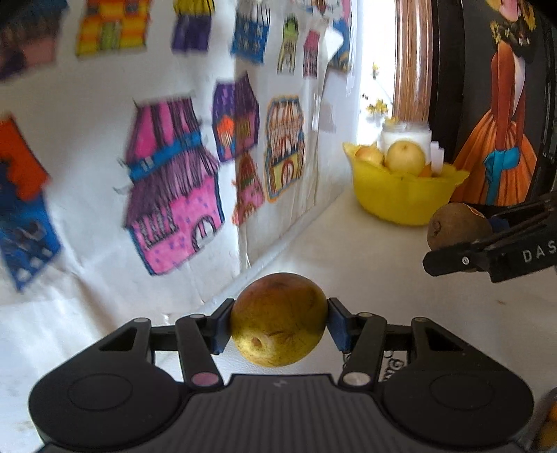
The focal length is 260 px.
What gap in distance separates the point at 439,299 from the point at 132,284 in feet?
0.969

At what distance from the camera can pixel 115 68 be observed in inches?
3.38

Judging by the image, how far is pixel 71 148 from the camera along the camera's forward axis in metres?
0.086

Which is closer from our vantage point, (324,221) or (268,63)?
(268,63)

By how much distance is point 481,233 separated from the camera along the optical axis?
0.144m

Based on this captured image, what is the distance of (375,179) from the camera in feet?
1.138

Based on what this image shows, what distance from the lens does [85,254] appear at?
110mm

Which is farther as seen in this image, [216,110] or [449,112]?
[449,112]

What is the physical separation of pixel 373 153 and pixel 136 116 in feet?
1.145

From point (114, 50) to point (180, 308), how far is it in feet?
0.560

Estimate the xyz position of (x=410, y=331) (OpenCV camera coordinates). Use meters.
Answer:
(0.051, 0.036, 0.089)

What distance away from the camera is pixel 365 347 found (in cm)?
7.6

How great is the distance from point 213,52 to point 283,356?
0.606 feet

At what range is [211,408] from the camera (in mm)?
48

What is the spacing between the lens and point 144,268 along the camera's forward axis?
147 mm

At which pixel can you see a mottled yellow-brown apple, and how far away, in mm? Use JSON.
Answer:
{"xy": [278, 319], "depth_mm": 112}

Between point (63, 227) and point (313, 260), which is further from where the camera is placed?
point (313, 260)

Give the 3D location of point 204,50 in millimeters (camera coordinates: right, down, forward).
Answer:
(-48, -122, 125)
